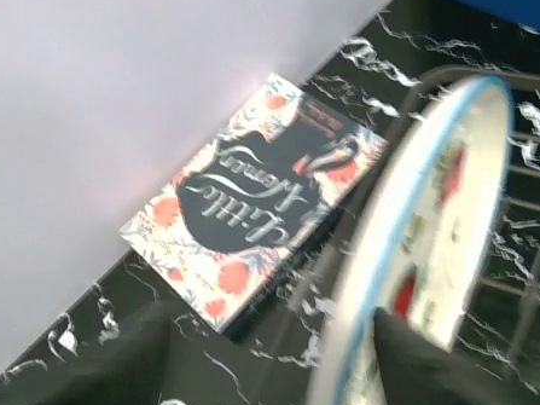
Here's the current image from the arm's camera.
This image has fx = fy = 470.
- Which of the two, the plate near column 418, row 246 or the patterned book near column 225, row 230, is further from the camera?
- The patterned book
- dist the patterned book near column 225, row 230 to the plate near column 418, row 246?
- 0.195 meters
